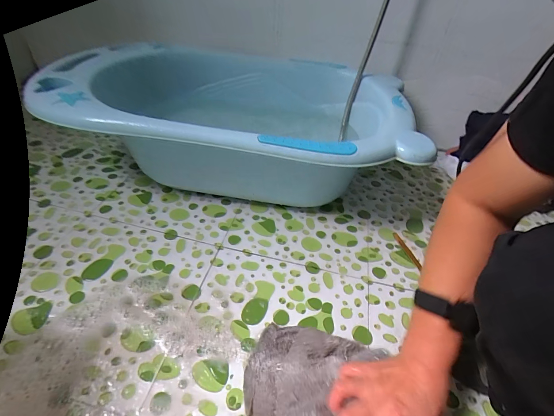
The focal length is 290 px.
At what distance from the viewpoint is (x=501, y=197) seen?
0.975 feet

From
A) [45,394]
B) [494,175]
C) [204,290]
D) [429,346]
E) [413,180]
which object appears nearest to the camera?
[494,175]

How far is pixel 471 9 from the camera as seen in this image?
721 millimetres

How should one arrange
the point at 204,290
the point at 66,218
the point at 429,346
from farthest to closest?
the point at 66,218 > the point at 204,290 > the point at 429,346

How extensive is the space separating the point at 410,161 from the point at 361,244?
202 millimetres

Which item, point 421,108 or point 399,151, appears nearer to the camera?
point 399,151

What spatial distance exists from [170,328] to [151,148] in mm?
323

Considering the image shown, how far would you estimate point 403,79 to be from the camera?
32.12 inches

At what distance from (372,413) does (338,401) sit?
0.04m

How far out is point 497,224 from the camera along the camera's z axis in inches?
12.18

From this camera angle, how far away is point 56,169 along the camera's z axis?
27.95 inches

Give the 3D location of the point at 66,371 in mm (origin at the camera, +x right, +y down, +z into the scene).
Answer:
(-293, 228, 404)

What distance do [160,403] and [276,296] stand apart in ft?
0.74

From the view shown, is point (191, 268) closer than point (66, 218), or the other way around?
point (191, 268)

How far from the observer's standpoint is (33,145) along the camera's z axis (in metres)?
0.76

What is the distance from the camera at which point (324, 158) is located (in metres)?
0.49

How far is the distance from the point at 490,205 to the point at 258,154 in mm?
339

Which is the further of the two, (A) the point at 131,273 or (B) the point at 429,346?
(A) the point at 131,273

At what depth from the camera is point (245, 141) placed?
49.4cm

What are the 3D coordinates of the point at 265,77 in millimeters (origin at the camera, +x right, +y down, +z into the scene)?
(-34, -376, 832)

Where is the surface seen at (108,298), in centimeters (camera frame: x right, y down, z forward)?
(-28.2, 15.1, 48.5)

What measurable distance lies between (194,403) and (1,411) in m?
0.23

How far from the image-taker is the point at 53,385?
39.0 cm
